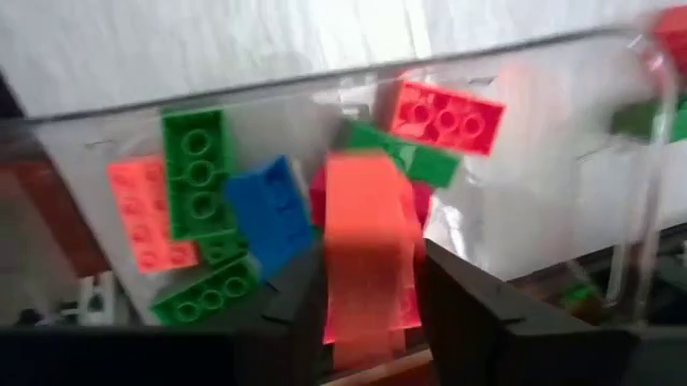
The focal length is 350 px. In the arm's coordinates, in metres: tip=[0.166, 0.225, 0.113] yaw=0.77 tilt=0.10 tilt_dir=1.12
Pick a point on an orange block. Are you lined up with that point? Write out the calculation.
Orange block: at (365, 252)
Going straight down, the gripper lands at: (377, 252)
Gap right in the picture ≈ -0.007 m
Gap up in the picture ≈ 0.009 m
Picture right, in the arm's axes = (cos(yaw), sin(yaw)) = (cos(0.77), sin(0.77)) = (0.718, 0.696)
Picture up, in the arm's axes = (-sin(yaw), cos(yaw)) = (-0.696, 0.718)
Move = gap right · picture right + gap up · picture up = -0.007 · (0.718, 0.696) + 0.009 · (-0.696, 0.718) = (-0.011, 0.002) m
New position = tip + move = (0.166, 0.225) + (-0.011, 0.002) = (0.155, 0.227) m
Length of the move = √((-0.011)² + 0.002²) = 0.011 m
Lined up (within 0.02 m)? 0.011 < 0.02, so yes
